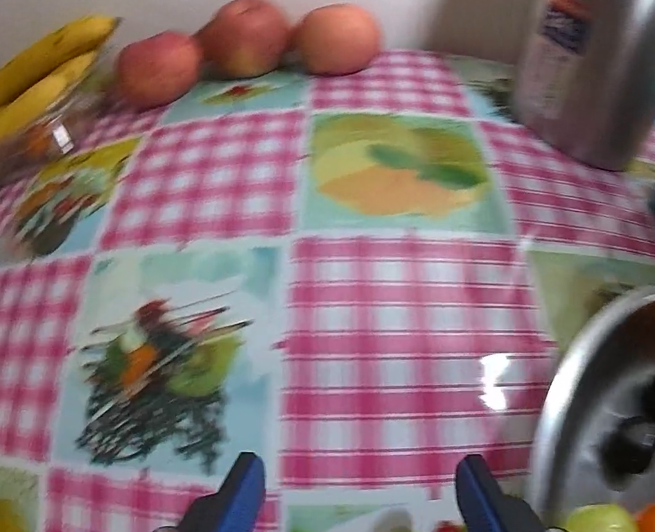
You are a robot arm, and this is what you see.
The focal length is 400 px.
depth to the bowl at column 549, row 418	11.5 cm
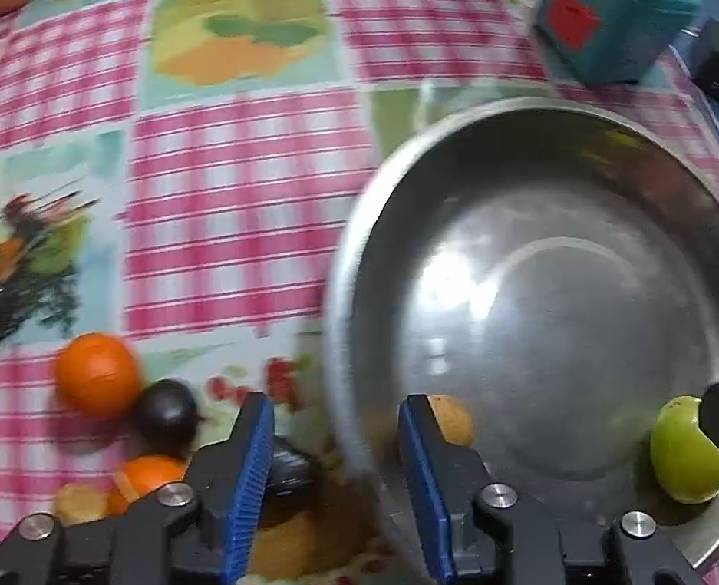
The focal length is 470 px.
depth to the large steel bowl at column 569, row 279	21.2 cm
